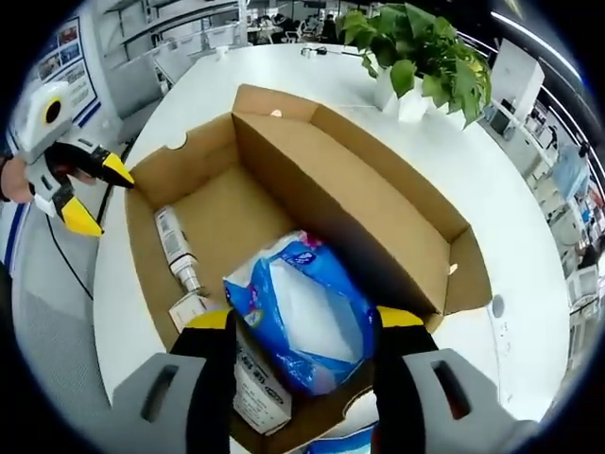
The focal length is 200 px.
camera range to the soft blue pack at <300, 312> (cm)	13.1
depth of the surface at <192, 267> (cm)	17.5
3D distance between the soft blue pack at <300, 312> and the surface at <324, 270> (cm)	3.6
